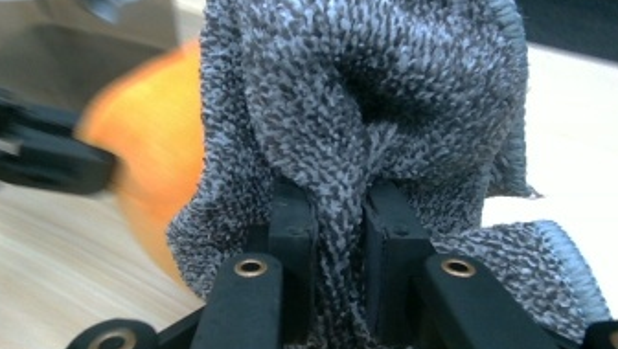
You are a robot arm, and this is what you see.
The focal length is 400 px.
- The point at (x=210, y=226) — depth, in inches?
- 3.7 in
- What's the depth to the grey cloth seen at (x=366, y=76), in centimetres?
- 8.4 cm
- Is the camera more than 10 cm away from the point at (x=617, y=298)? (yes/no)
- Yes
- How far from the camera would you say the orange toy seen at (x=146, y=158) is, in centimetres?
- 14.7 cm
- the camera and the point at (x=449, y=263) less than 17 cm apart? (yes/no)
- Yes
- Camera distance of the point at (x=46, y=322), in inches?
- 8.6 in
